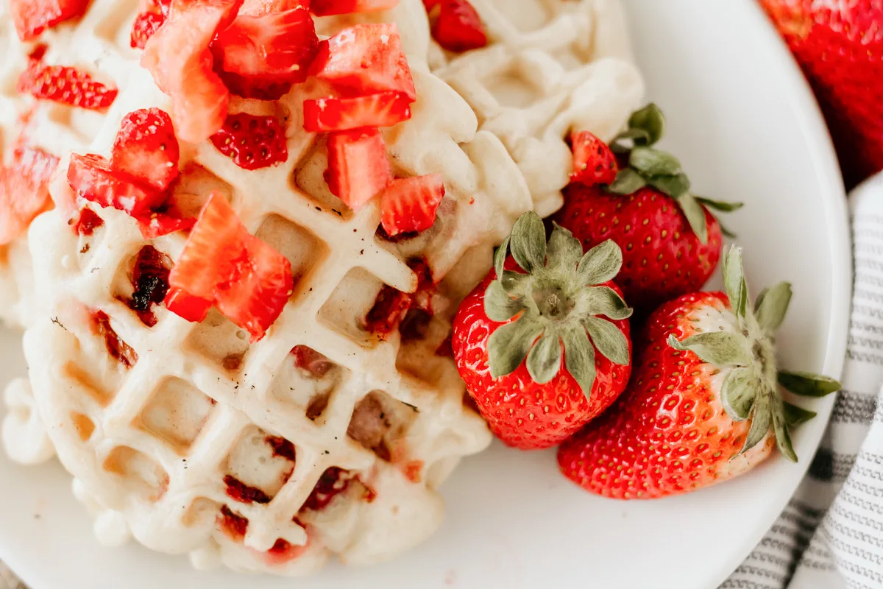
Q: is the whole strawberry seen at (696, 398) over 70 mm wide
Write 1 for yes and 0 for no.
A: 0
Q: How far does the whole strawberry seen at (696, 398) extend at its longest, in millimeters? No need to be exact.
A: 46
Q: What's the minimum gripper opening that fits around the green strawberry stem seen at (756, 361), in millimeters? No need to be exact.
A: 36
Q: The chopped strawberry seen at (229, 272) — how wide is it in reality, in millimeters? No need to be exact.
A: 17
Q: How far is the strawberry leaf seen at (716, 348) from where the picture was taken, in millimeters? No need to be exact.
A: 176
